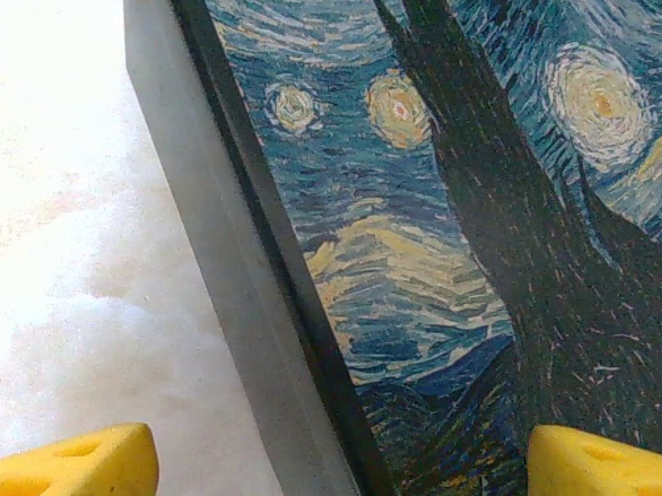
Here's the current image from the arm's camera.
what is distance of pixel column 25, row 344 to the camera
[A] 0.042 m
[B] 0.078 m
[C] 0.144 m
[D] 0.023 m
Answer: [C]
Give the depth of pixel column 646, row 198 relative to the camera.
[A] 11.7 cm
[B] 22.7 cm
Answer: [A]
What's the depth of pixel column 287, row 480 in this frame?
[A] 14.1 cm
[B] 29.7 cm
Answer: [A]
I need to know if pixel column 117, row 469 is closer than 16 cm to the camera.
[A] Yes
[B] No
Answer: [A]
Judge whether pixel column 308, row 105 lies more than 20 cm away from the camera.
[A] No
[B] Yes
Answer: [A]
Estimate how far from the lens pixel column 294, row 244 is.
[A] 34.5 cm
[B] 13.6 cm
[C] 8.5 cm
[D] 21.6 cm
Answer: [C]
